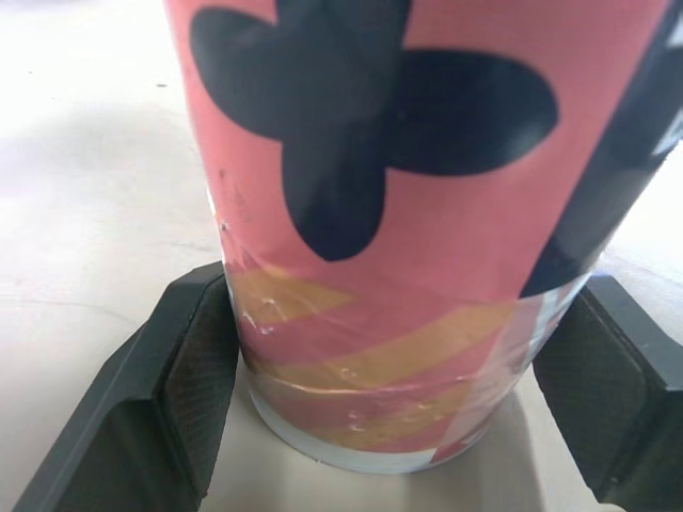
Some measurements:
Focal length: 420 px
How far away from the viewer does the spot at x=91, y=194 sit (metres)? 0.143 m.
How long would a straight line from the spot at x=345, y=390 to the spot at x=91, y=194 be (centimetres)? 12.4 cm.
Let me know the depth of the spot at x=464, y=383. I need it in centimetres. 6.2 cm.
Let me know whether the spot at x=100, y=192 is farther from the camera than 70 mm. Yes.
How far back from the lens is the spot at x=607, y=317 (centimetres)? 6.4 cm.
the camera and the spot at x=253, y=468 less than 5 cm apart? No.
